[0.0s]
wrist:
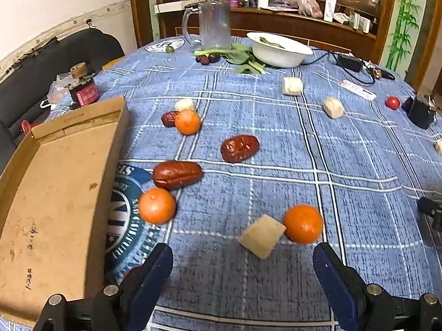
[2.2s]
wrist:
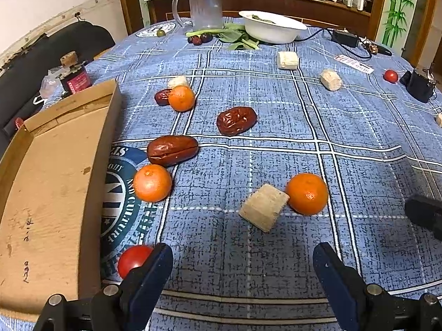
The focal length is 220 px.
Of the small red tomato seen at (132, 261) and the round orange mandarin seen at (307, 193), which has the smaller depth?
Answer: The small red tomato.
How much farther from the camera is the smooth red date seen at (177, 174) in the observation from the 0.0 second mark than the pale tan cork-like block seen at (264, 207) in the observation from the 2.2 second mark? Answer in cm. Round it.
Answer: 5 centimeters.
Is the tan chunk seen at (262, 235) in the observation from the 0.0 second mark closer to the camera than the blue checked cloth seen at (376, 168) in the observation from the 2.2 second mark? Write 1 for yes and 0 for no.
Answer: 1
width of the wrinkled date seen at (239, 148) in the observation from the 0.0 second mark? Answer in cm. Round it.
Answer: 3 centimeters.
